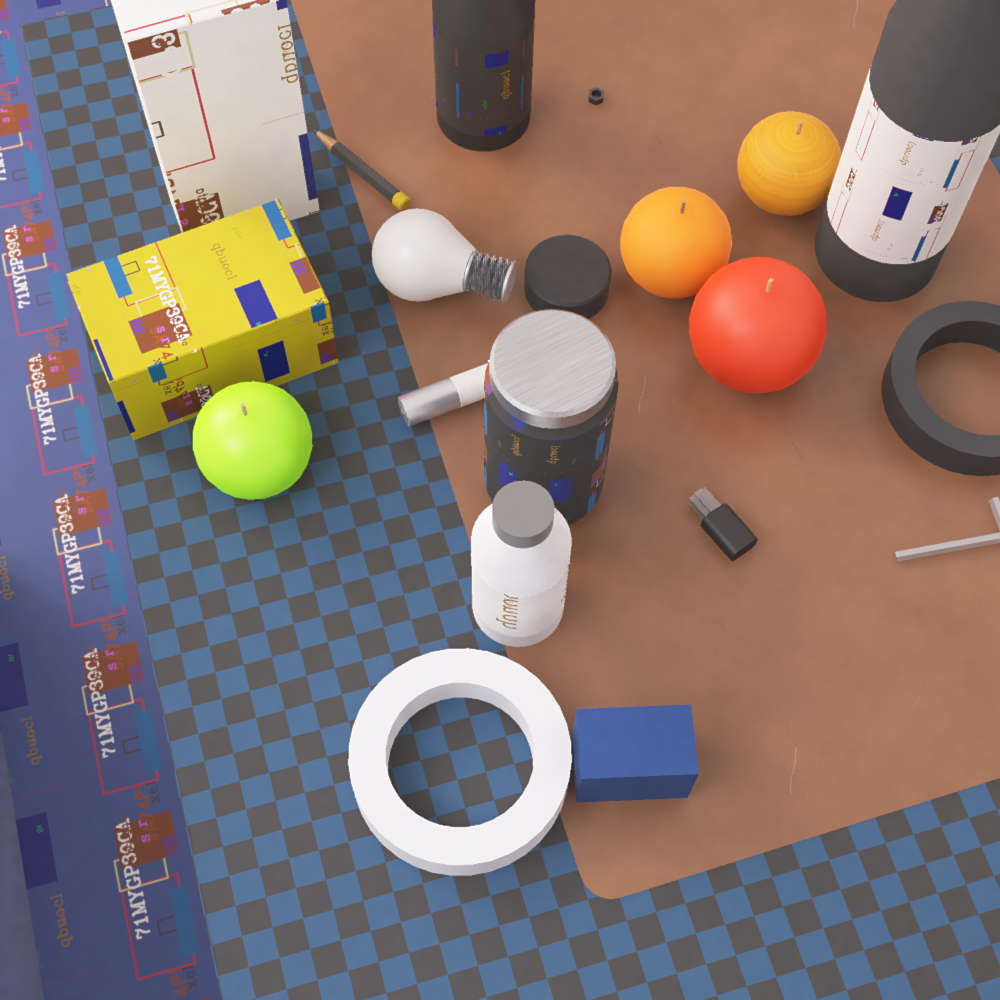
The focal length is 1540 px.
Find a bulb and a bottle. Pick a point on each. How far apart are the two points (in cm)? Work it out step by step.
Bulb: at (435, 260), depth ≈ 88.9 cm
Bottle: at (520, 565), depth ≈ 75.1 cm
Offset in the image plane ≈ 17.6 cm
Depth offset = 88.9 - 75.1 = 13.8 cm
Distance = √(offset in the image plane² + depth offset²) = √(17.6² + 13.8²) = 22.4 cm
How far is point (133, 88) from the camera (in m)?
1.00
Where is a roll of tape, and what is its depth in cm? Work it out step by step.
Pixel: (430, 688)
Opposite edges: (460, 649), (460, 875)
Size in the image = 875 - 649 = 226 px
True size ≈ 11.5 cm
Depth = focal length × true size / size in the image = 1540 × 11.5 / 226 = 78.4 cm
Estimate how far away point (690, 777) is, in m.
0.76
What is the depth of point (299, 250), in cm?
86.7
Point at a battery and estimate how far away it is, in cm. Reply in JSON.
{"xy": [443, 396], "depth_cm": 88.2}
